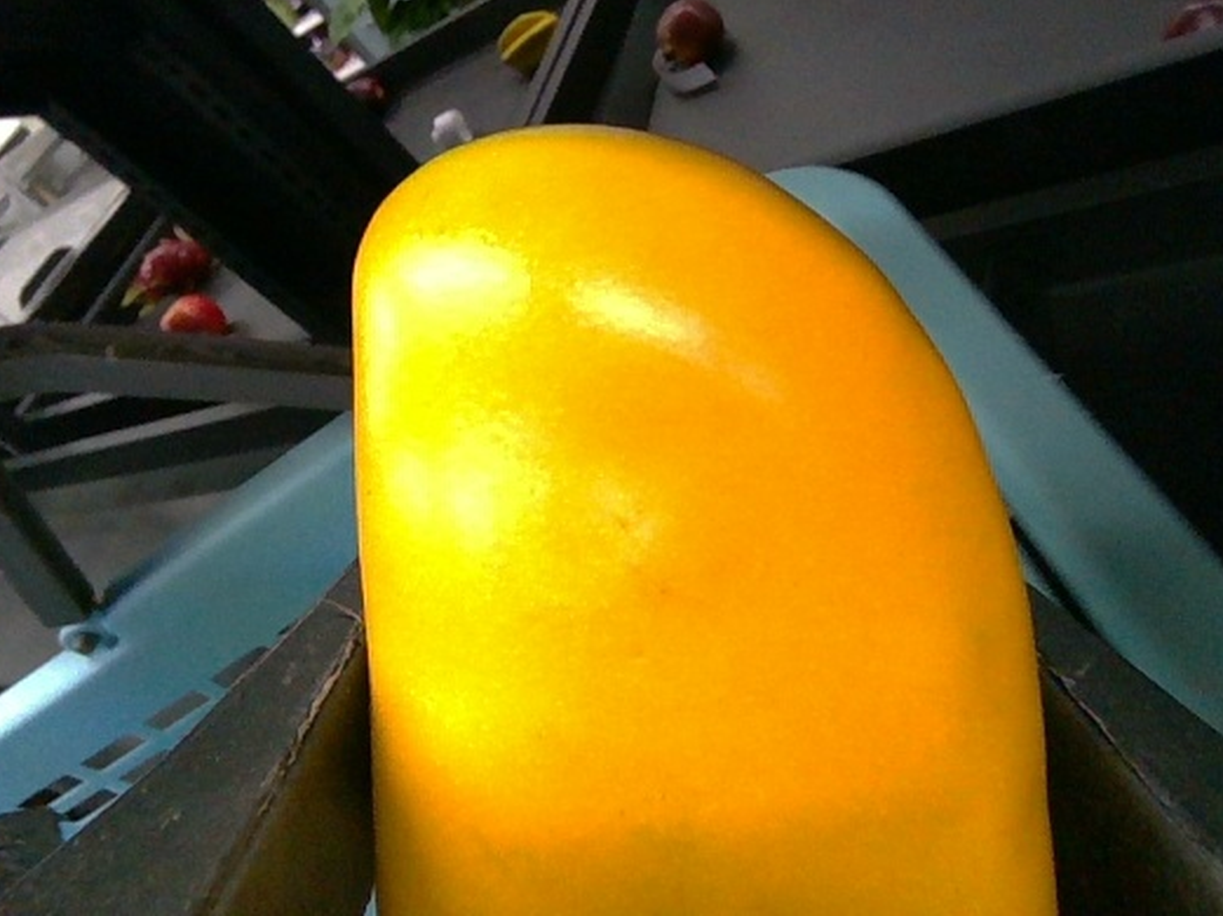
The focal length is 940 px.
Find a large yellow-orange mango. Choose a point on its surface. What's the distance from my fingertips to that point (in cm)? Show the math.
Where the fingertips would meet: pixel (679, 574), depth ≈ 10.0 cm
Large yellow-orange mango: pixel (656, 494), depth ≈ 6.6 cm
Ahead = object depth − fingertip depth = 6.6 − 10.0 = -3.4 cm
Right of the fingertips ≈ -0.4 cm
Down from the fingertips ≈ -1.3 cm
Straight-line distance = √(ahead² + right² + down²) = √((-3.4)² + (-0.4)² + (-1.3)²) = 3.7 cm
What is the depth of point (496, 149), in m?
0.08
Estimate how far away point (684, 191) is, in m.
0.07
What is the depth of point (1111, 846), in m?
0.07
